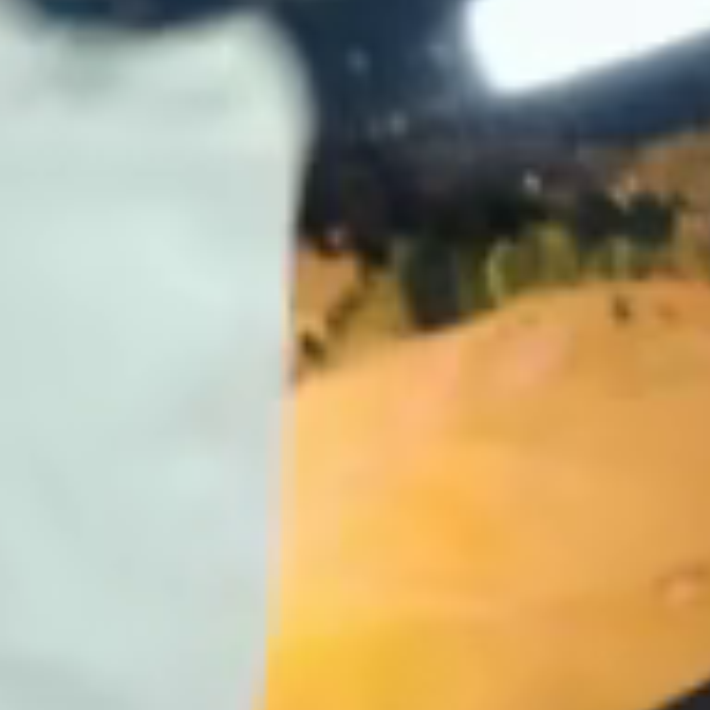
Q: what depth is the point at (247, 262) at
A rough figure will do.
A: 21in
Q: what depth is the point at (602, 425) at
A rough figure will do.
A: 25in
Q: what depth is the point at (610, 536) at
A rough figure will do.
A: 25in
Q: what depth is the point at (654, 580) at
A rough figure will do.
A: 25in
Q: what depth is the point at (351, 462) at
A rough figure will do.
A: 23in
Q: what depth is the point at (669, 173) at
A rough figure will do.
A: 27in
